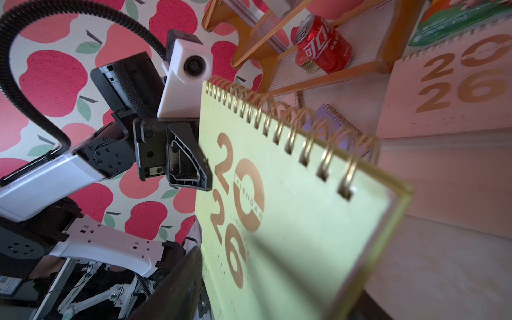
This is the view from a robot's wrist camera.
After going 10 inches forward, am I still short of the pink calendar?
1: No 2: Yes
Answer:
1: No
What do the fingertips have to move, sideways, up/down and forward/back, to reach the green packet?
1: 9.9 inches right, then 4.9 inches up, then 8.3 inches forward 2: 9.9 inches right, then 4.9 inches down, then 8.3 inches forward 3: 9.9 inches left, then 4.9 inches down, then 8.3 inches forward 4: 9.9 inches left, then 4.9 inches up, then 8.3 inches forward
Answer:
1: 9.9 inches right, then 4.9 inches up, then 8.3 inches forward
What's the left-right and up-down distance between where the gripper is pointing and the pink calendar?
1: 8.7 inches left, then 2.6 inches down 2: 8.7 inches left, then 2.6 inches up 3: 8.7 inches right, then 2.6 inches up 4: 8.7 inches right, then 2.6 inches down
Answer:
3: 8.7 inches right, then 2.6 inches up
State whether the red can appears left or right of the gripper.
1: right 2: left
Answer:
1: right
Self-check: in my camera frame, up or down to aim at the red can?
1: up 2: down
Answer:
1: up
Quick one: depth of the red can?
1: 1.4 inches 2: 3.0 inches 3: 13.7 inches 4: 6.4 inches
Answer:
3: 13.7 inches
